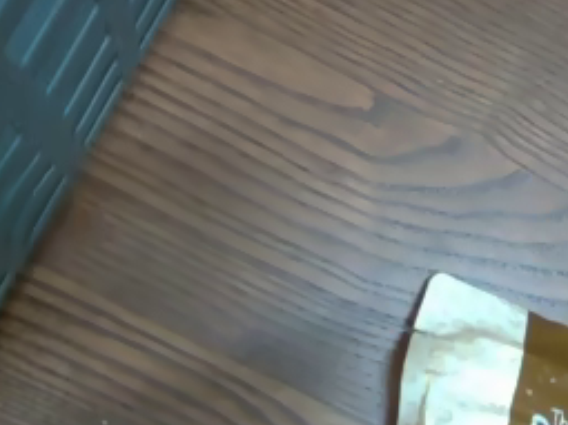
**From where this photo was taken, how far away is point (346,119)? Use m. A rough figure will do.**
0.30 m.

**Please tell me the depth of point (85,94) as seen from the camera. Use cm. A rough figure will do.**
23 cm.

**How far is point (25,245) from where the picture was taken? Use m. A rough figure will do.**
0.26 m.

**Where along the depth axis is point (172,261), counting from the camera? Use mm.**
290 mm.

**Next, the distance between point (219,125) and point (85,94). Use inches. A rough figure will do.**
3 in.

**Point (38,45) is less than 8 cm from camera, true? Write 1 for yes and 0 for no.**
0

